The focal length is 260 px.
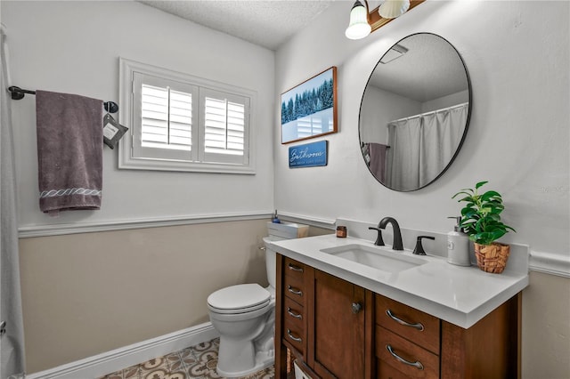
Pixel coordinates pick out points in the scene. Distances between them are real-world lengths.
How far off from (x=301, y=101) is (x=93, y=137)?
153 cm

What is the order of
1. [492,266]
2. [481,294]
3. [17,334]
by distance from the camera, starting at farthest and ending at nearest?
[17,334] > [492,266] > [481,294]

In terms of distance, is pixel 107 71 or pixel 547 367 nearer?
pixel 547 367

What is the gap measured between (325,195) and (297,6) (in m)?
1.44

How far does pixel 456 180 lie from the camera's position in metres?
1.25

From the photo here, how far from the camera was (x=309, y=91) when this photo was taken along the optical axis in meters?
2.11

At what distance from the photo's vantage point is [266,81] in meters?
2.55

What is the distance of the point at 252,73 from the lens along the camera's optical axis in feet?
8.09

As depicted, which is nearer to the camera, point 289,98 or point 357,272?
point 357,272

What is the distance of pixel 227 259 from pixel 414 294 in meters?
1.77

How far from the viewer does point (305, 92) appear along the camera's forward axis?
215 centimetres

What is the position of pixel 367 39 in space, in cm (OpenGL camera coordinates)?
(53, 96, -167)

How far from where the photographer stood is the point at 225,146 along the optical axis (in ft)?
7.57

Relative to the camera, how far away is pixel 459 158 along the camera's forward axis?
124 centimetres

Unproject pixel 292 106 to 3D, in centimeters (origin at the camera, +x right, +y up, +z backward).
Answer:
(7, 74, -229)

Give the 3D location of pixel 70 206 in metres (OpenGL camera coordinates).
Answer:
(-1.34, -0.11, -1.62)

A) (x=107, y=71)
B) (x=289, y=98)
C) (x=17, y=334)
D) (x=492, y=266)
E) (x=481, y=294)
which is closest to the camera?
(x=481, y=294)

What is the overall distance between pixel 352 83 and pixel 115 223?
1.92 metres

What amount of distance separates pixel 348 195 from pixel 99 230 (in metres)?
1.75

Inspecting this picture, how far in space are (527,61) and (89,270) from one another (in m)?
2.64

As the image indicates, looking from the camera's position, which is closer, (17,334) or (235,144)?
(17,334)

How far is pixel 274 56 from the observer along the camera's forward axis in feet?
8.53

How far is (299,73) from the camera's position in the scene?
2244mm
